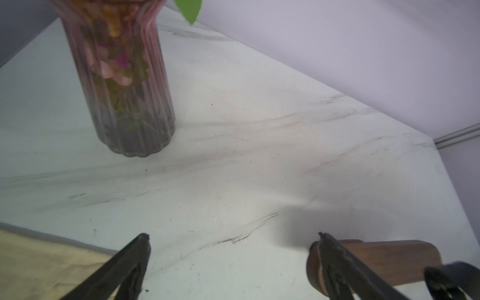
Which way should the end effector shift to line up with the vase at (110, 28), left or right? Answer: Left.
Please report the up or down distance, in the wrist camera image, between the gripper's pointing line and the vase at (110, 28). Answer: Roughly 10.3 cm up.
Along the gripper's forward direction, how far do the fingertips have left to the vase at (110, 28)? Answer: Approx. 6.8 cm.
